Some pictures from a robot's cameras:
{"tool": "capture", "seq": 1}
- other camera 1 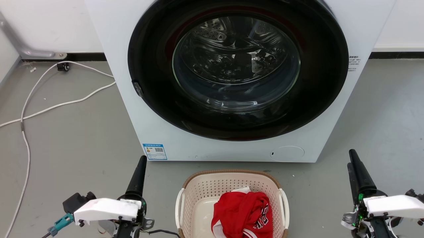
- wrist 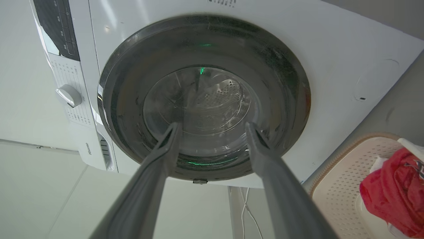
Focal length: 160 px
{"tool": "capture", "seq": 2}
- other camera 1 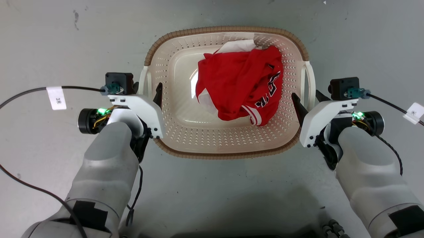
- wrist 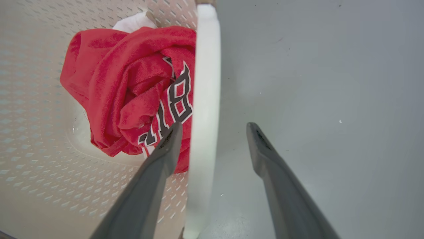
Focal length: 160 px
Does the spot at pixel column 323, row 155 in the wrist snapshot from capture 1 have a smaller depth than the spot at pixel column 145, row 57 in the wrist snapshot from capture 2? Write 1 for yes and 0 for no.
0
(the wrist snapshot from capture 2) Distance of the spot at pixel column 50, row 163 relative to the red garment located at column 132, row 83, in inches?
8.2 inches
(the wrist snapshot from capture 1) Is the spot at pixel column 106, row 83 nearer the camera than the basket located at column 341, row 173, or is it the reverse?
The spot at pixel column 106, row 83
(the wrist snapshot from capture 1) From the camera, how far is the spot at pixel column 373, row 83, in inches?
15.5 inches
